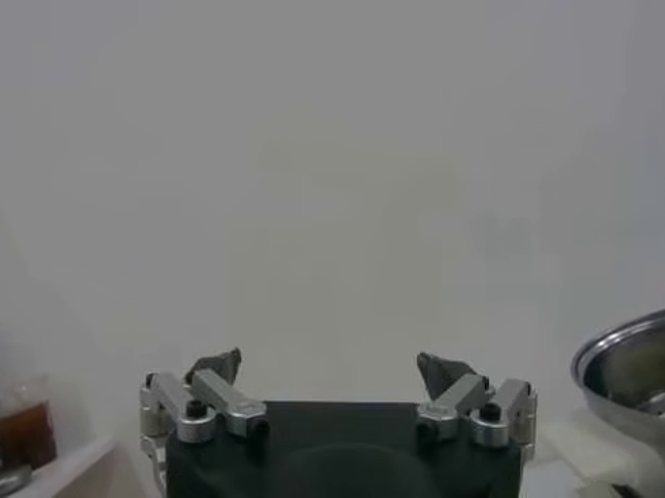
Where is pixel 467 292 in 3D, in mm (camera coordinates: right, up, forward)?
(190, -62, 634)

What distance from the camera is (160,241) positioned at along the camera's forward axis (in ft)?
2.142

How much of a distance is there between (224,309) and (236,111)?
11.38 inches

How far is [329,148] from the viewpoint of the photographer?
2.086ft

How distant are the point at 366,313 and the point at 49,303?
486mm

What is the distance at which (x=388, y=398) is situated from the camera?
0.645m

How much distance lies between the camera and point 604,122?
24.30 inches

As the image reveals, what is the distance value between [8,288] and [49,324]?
8.6cm

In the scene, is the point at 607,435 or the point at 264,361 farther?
the point at 264,361

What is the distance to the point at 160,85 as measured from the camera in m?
0.646

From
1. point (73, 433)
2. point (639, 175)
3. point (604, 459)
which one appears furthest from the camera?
point (73, 433)

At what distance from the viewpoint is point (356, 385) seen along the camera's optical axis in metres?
0.647

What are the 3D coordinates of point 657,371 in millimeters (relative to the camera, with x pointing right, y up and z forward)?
(305, -115, 428)

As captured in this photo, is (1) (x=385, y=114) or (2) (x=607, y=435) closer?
(2) (x=607, y=435)

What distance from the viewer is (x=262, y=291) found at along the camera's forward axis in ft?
2.126

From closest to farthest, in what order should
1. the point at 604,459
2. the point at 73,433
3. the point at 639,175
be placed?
the point at 604,459, the point at 639,175, the point at 73,433

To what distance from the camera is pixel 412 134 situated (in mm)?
630

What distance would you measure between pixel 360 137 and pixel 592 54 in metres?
0.331

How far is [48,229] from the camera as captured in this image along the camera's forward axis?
0.661m

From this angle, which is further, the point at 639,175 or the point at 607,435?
the point at 639,175

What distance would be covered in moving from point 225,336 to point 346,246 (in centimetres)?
22.2

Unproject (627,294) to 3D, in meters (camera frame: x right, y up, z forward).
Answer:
(0.404, -0.062, 0.623)

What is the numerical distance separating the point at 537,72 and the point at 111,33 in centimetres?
61.6
